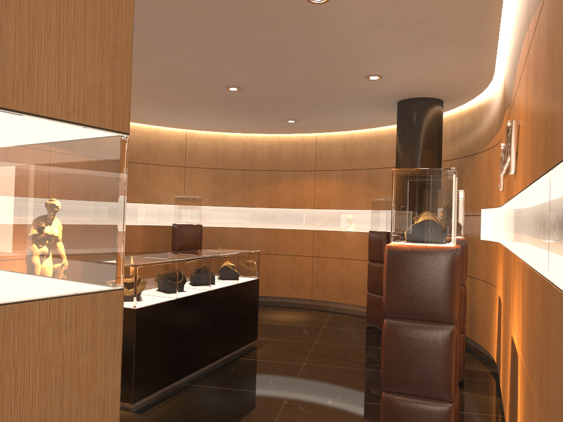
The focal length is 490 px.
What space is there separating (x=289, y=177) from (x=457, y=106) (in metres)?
3.68

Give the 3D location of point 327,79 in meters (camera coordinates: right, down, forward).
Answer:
(0.55, -1.56, 5.79)

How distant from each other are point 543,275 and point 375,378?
3.51m

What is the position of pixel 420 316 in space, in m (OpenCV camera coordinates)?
(0.89, 0.68, 3.12)

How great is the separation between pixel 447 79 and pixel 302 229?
15.0 ft

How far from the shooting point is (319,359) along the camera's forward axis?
18.9ft

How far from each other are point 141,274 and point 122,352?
0.67m

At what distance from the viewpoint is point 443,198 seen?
10.2ft

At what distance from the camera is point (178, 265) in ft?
15.4

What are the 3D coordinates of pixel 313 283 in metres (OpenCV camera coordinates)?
(0.61, 1.40, 9.42)

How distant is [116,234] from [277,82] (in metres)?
5.01

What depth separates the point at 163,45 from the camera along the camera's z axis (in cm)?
479

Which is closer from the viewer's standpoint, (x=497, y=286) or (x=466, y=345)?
(x=497, y=286)

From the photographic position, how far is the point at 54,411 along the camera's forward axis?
1.11 meters

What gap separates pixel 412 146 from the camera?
6.48 metres

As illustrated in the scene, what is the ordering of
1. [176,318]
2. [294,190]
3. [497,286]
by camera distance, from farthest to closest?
1. [294,190]
2. [497,286]
3. [176,318]

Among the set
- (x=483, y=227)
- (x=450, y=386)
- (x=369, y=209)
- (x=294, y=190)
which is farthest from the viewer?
(x=294, y=190)

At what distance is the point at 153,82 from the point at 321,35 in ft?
8.64

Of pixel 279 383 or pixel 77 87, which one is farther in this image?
pixel 279 383

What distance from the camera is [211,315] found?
5.27 meters

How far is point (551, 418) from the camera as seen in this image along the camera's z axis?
63.1 inches

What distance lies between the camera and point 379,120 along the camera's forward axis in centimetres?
798

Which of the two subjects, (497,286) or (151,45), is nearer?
(151,45)
